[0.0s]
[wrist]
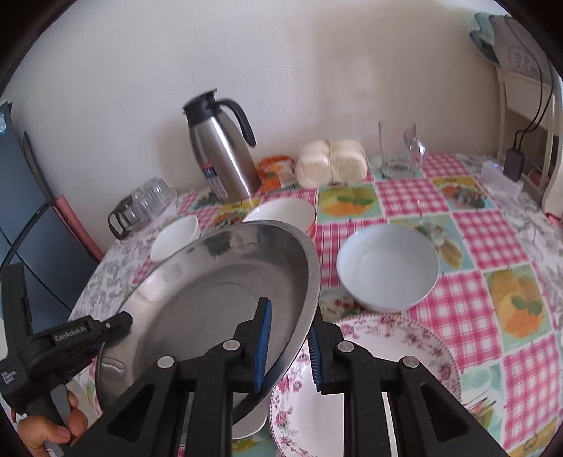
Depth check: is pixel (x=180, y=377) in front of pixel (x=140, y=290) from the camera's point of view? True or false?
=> true
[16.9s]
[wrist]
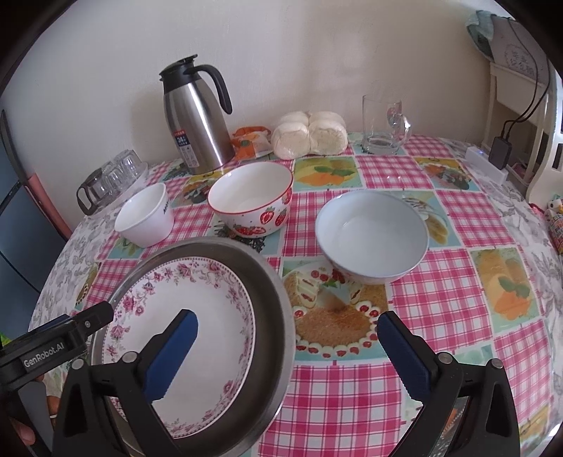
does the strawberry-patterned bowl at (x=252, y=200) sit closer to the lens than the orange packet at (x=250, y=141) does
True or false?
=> true
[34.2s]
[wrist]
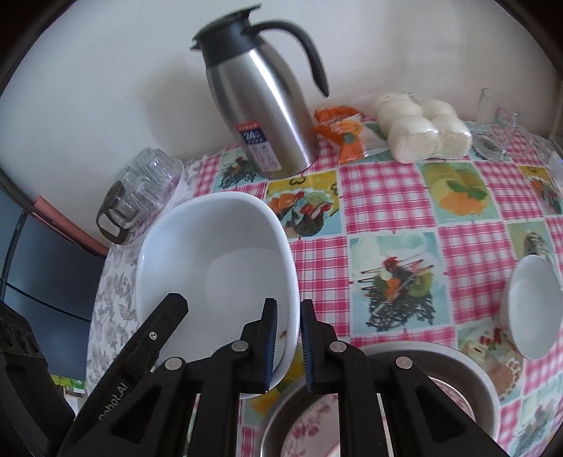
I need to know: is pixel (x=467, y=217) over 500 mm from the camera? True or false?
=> false
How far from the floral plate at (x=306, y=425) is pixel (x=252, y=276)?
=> They're about 147 mm apart.
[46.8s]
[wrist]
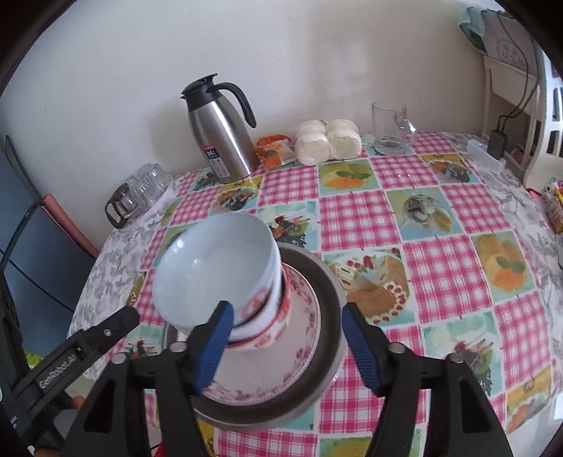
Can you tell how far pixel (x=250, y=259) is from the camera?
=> I'd say 180 mm.
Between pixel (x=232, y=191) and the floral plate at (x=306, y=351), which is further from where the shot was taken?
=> The more distant is pixel (x=232, y=191).
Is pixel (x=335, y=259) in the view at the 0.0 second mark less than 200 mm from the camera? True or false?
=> false
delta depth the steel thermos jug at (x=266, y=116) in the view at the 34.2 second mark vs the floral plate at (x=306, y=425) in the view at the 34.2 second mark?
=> 103 mm farther.
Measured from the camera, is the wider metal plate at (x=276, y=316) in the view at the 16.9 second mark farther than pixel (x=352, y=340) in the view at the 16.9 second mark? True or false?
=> false
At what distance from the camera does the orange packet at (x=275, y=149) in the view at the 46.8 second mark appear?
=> The depth is 477 mm.
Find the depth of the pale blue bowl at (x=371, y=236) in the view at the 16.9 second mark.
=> Its depth is about 223 mm.
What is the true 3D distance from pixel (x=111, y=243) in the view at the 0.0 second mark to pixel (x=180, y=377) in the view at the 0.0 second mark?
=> Close to 1546 mm.
